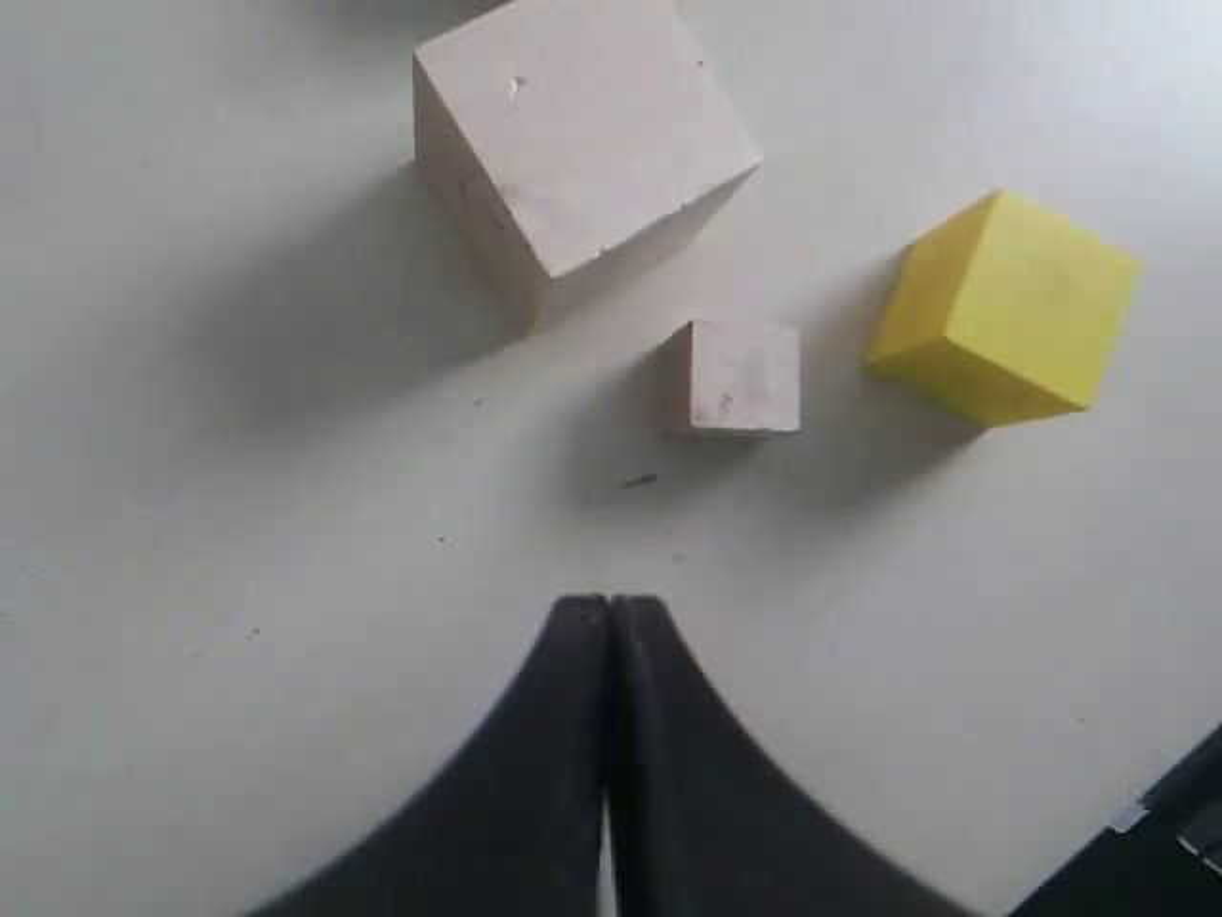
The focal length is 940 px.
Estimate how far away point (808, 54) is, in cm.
39.9
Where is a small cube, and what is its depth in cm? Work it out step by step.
Location: (732, 373)
Opposite edges: (667, 378), (799, 378)
Size in pixels = 799 - 667 = 132 px
Physical size ~ 4.8 cm
Depth = focal length * physical size / size in pixels = 940 * 4.8 / 132 = 34.2 cm
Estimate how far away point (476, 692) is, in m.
0.337
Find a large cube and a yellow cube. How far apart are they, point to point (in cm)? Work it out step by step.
Large cube: at (583, 142), depth ~ 28.9 cm
Yellow cube: at (1007, 306), depth ~ 33.4 cm
Gap in the image plane ~ 15.5 cm
Depth gap = 33.4 - 28.9 = 4.5 cm
Straight-line distance = sqrt(gap in the image plane**2 + depth gap**2) = sqrt(15.5**2 + 4.5**2) = 16.1 cm
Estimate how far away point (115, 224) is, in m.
0.336
